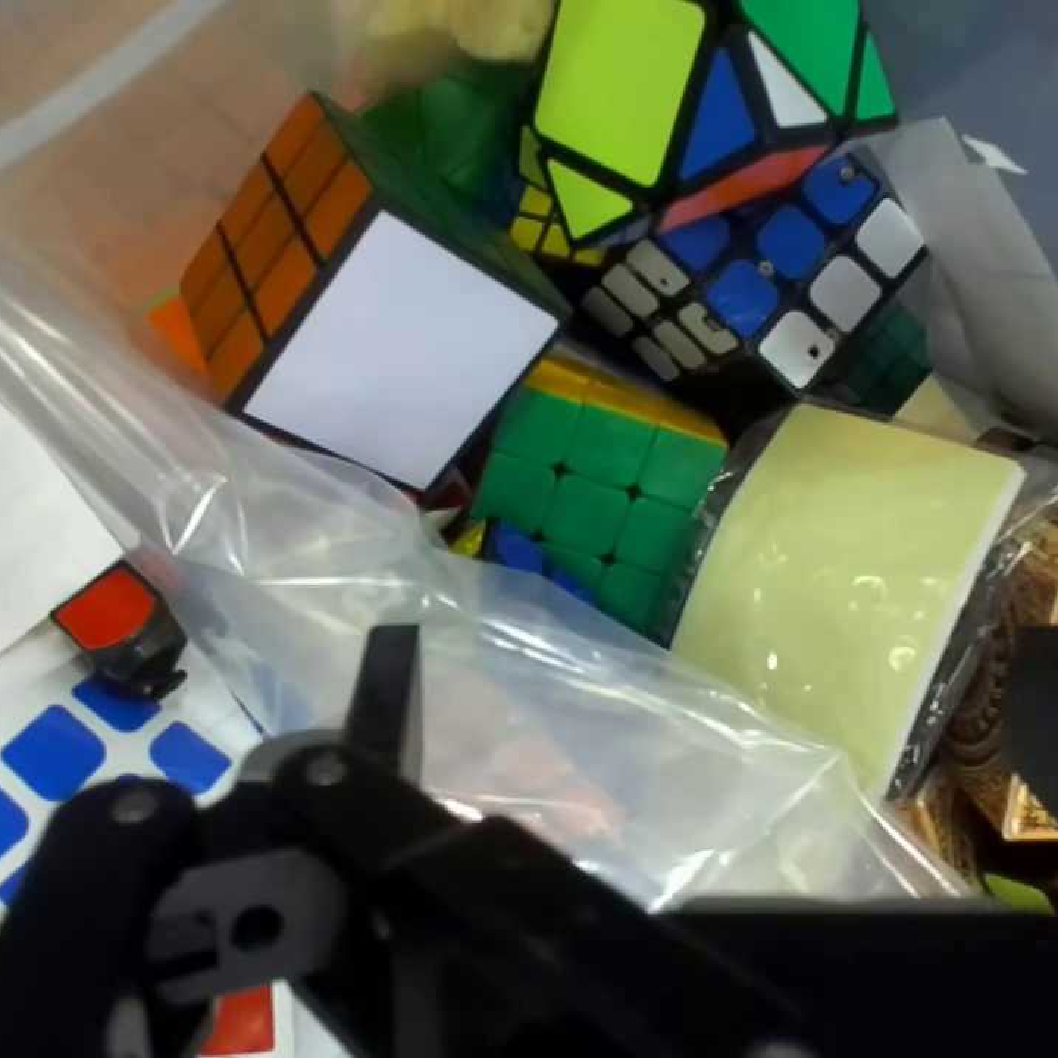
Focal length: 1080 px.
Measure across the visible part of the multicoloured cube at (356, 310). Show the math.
Real size ~ 7.7 cm
Edge pixels: (224, 214), (493, 409)
Apparent size = sqrt((493 - 224)**2 + (409 - 214)**2) = 332 px
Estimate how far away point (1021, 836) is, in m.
0.218
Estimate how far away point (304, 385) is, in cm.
22.2
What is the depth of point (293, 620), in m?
0.205
